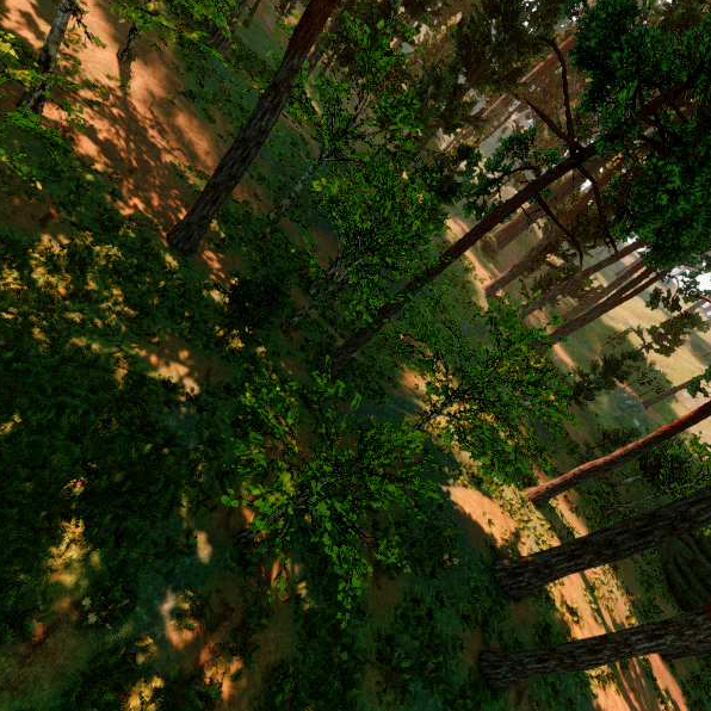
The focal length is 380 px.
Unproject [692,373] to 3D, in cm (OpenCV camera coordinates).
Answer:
(4616, 253, 5213)

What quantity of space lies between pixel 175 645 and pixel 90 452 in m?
4.18

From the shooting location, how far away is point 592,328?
4898 cm

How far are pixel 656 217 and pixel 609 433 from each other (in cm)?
2397

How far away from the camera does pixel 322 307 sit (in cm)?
1984

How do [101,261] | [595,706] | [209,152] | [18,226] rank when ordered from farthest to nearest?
1. [209,152]
2. [595,706]
3. [101,261]
4. [18,226]

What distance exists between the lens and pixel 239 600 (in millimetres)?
8180

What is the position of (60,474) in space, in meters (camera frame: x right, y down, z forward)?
(-5.83, 2.34, 7.55)

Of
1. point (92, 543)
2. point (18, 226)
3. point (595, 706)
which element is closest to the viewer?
point (92, 543)

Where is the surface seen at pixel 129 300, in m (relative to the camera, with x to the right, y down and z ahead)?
(-6.49, -1.59, 10.98)

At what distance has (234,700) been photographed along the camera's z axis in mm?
7089

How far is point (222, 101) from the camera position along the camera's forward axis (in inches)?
891

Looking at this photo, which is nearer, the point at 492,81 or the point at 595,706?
the point at 595,706

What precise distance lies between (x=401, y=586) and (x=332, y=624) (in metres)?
2.83

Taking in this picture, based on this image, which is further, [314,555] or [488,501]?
[488,501]

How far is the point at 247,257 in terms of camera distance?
16888 mm

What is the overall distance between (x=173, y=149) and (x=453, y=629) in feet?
69.6

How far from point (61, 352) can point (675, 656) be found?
27327 millimetres

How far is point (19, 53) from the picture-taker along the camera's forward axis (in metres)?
12.8

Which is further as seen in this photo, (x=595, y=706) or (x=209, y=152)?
(x=209, y=152)

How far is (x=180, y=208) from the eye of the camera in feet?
49.8

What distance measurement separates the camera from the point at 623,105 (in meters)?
8.70

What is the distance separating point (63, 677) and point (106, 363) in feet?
20.2
